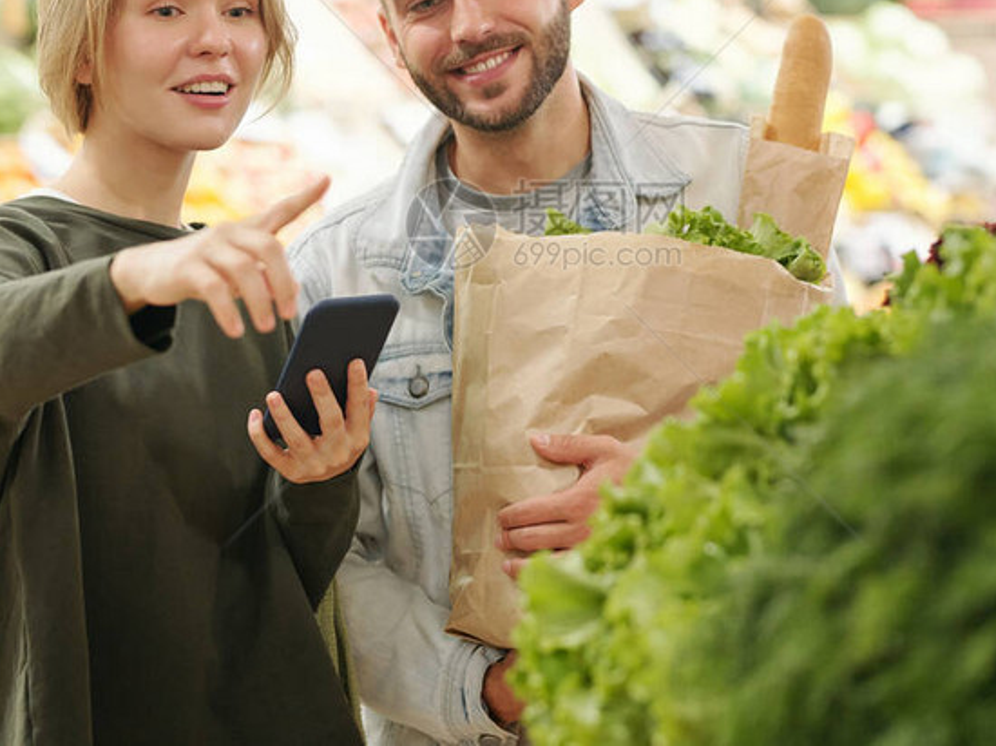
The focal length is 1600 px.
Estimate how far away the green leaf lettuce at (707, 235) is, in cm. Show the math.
Edges: (546, 212), (827, 262)
Physical size ≈ 28.8 cm
Size in the image = sqrt((827 - 546)^2 + (262 - 212)^2) = 285 px
Depth = focal length * physical size / size in the image = 1600 * 28.8 / 285 = 161.7 cm
